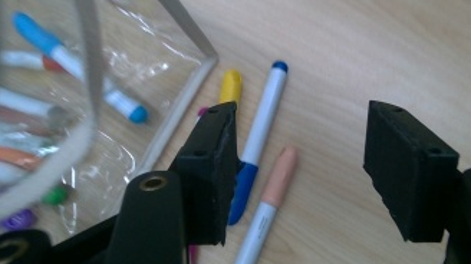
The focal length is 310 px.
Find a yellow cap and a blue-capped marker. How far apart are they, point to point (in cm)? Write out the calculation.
Yellow cap: at (231, 83), depth ≈ 25.4 cm
Blue-capped marker: at (263, 125), depth ≈ 24.8 cm
Difference in the image plane ≈ 4.2 cm
Depth difference = 25.4 − 24.8 = 0.6 cm
Total distance = √(difference in the image plane² + depth difference²) = √(4.2² + 0.6²) = 4.2 cm
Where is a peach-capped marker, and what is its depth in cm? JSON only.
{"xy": [277, 182], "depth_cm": 23.7}
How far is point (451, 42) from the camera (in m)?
0.283
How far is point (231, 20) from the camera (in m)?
0.288
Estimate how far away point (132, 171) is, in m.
0.249
